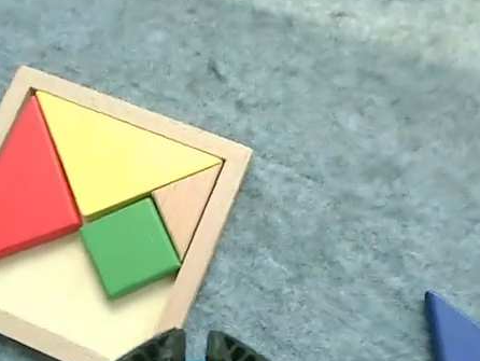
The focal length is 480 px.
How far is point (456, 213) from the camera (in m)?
0.218
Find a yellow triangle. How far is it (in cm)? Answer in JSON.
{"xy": [114, 160], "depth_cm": 22.1}
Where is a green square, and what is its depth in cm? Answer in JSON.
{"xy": [129, 246], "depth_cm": 21.3}
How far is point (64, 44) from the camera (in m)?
0.246
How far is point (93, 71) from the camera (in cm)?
24.2
